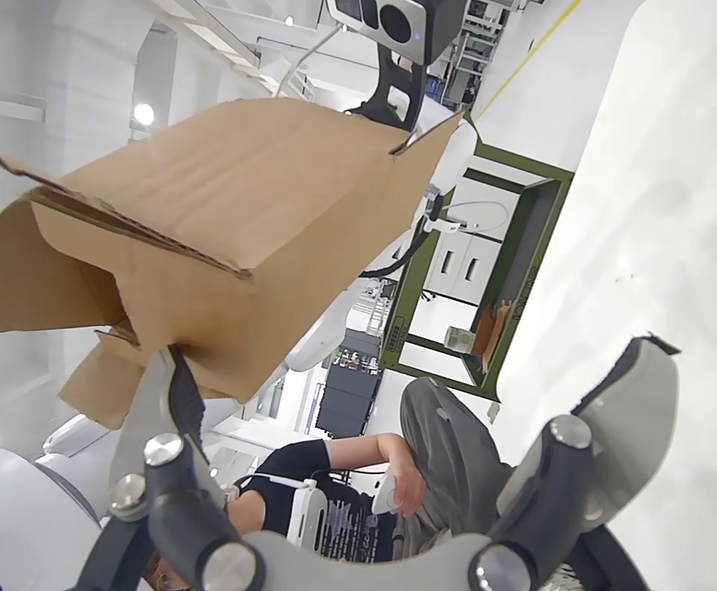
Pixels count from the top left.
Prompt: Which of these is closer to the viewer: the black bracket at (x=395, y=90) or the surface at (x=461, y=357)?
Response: black bracket at (x=395, y=90)

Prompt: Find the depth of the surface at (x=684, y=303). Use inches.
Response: 10.5

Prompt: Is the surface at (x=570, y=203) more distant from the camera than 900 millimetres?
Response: nope

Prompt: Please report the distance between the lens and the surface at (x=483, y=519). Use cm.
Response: 52.3

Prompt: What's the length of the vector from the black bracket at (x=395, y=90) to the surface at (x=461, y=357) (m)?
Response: 1.024

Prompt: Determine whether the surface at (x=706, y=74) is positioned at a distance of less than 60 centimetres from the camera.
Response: yep

